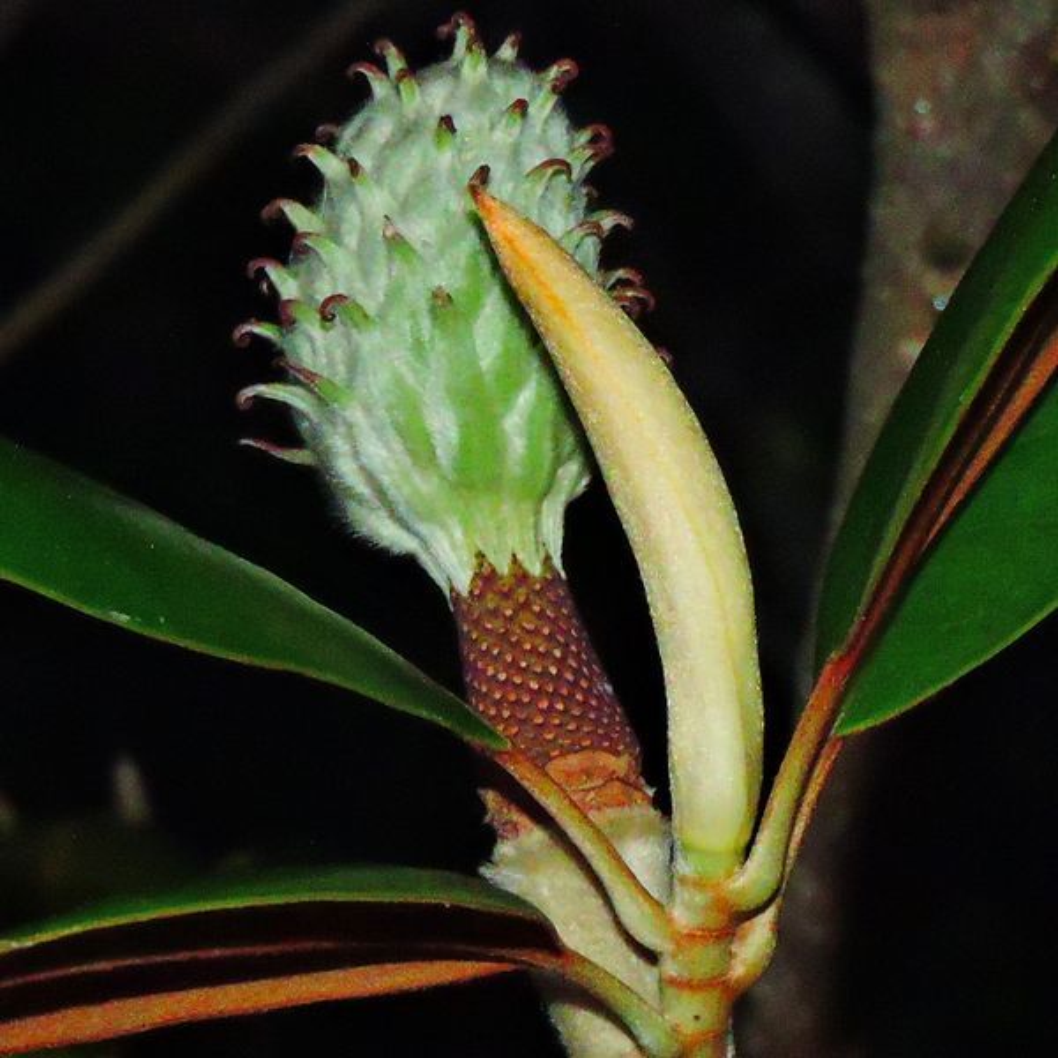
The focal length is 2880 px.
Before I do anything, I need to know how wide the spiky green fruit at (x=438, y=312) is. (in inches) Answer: Approximately 1.4 in.
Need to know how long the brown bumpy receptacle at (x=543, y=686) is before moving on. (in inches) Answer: 1.0 in end to end.
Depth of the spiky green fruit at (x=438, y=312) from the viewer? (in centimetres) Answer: That's 25.4 cm.
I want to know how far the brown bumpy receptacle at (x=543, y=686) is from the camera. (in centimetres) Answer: I'd estimate 25.4 cm.
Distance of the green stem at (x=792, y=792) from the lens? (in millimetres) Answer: That's 229 mm.
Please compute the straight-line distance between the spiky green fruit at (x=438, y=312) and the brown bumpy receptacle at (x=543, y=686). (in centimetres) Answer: Best guess: 3.4 cm.
